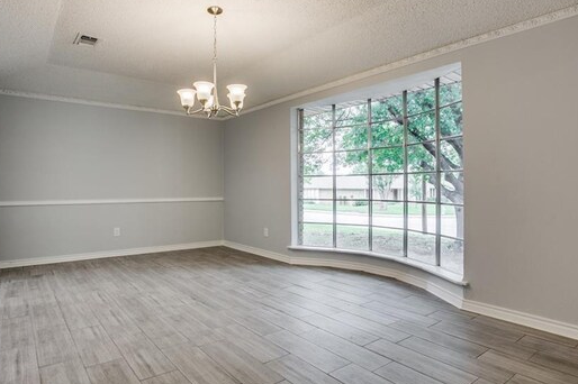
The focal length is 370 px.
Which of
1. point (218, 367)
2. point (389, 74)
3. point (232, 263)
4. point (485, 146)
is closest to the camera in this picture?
point (218, 367)

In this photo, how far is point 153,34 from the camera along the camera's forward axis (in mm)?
3160

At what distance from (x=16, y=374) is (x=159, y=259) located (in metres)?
3.27

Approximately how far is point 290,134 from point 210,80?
1.35 meters

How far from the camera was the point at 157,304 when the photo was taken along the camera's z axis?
10.9ft

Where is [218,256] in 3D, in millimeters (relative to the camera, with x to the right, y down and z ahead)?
(-1090, 994, 5591)

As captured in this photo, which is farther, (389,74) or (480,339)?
(389,74)

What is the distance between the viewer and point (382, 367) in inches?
87.4

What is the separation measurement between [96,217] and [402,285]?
4.38 m

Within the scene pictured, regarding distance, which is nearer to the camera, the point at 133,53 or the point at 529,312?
the point at 529,312

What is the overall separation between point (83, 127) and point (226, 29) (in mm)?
3342

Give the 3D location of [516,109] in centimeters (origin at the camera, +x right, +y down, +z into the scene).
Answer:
(181, -66, 301)

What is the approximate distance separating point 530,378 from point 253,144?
15.1 feet

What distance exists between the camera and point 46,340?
2.51m

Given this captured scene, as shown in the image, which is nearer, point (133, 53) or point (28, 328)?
point (28, 328)

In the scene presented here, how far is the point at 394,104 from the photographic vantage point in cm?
438

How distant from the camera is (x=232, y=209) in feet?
21.0

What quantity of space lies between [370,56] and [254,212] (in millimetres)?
3067

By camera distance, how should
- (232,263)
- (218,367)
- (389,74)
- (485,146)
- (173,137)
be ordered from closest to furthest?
1. (218,367)
2. (485,146)
3. (389,74)
4. (232,263)
5. (173,137)

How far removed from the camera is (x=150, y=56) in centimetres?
370

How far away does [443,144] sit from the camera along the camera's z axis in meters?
3.83

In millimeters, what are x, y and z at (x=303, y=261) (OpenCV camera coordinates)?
(186, 955, 5084)

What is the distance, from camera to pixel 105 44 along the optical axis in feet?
11.0
